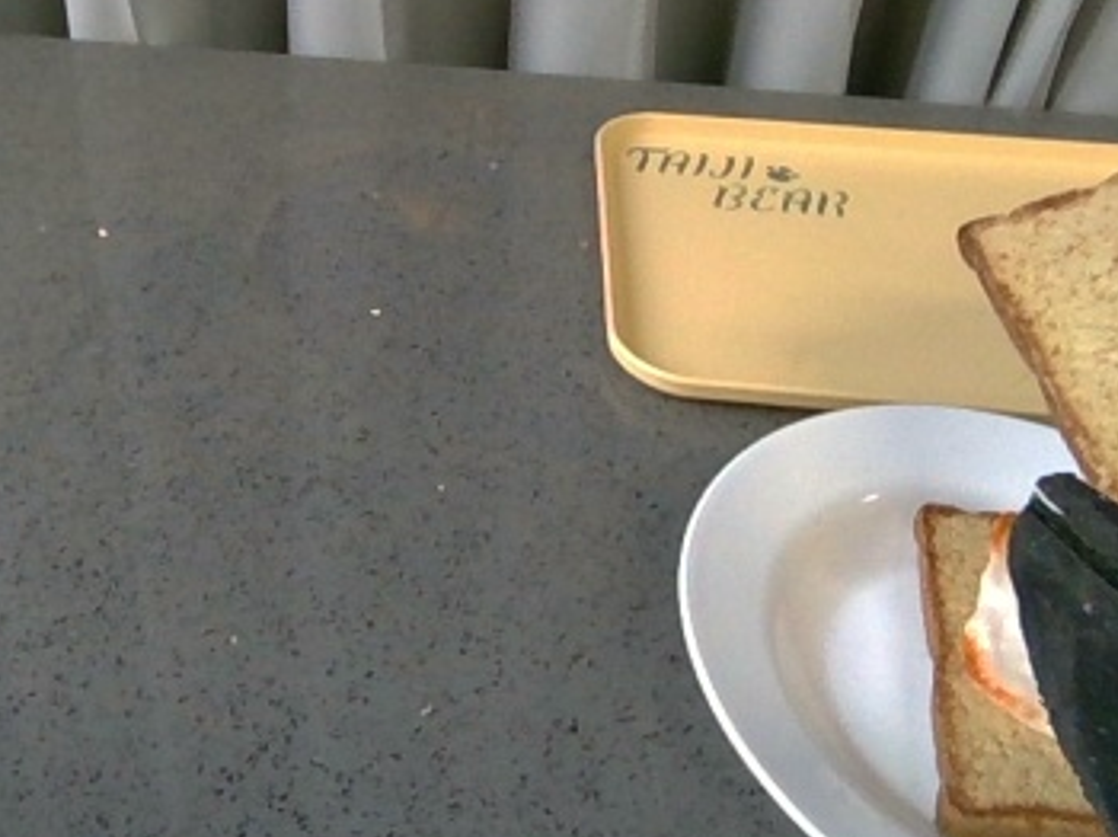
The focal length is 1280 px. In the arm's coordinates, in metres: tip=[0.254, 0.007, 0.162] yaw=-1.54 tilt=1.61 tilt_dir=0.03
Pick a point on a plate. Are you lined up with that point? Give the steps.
Plate: pixel (793, 634)
Going straight down, the gripper lands: below the picture
Offset right in the picture ≈ 0.123 m
Offset up in the picture ≈ 0.200 m
Picture right, in the arm's axes = (cos(yaw), sin(yaw)) = (cos(-1.54), sin(-1.54)) = (0.031, -1.000)
Picture up, in the arm's axes = (-sin(yaw), cos(yaw)) = (1.000, 0.031)
Move = offset right · picture right + offset up · picture up = 0.123 · (0.031, -1.000) + 0.200 · (1.000, 0.031) = (0.204, -0.117) m
New position = tip + move = (0.254, 0.007) + (0.204, -0.117) = (0.458, -0.110) m
Distance to move = √(0.204² + (-0.117)²) = 0.235 m
Lined up (within 0.02 m)? 0.235 ≥ 0.02, so no
